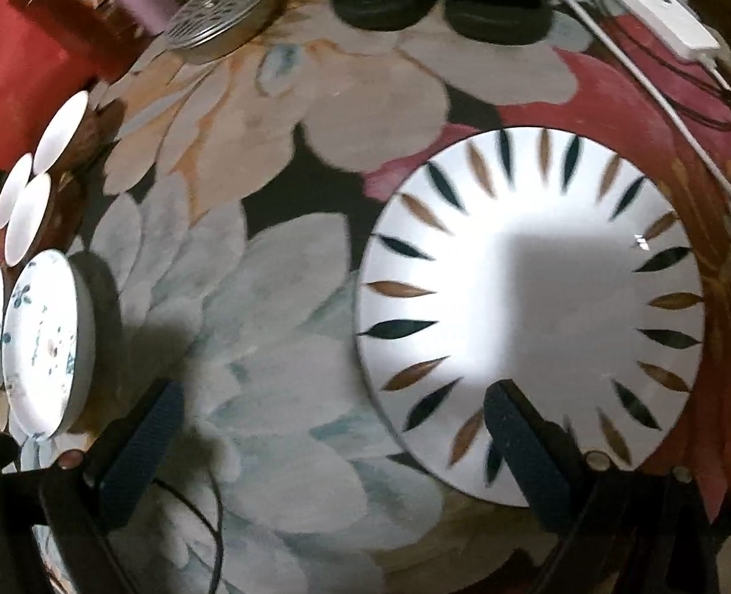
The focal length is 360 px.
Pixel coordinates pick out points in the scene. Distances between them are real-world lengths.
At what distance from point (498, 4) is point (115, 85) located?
473 millimetres

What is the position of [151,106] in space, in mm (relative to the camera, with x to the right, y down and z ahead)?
(-226, -207, 298)

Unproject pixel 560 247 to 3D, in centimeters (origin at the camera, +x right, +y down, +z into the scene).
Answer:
(11.3, -2.7, 18.4)

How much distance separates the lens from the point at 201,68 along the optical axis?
0.953 feet

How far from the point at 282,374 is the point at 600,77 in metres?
0.33

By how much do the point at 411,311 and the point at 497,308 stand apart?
0.05 m

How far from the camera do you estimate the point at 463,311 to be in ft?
0.62

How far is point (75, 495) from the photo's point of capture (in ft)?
0.16

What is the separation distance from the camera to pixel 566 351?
0.567ft

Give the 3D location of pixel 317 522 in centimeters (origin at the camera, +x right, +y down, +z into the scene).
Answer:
(-2.6, 13.6, 18.5)

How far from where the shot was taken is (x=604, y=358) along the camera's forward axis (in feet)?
0.54

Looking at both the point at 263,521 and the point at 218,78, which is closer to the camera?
the point at 263,521

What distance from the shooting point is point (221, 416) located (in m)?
0.21

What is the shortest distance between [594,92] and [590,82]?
1.0 cm

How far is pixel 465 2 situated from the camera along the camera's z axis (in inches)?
8.40

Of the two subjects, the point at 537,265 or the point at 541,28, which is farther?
the point at 541,28

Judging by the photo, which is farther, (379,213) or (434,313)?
(379,213)

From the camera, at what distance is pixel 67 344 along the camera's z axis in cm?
24.9

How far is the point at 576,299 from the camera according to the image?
17.7cm

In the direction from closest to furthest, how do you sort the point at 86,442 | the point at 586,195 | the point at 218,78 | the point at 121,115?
the point at 586,195
the point at 86,442
the point at 218,78
the point at 121,115

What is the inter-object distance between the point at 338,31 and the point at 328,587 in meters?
0.43

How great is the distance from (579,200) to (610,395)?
0.11 metres

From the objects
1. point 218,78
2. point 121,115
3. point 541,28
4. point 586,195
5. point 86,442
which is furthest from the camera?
point 121,115
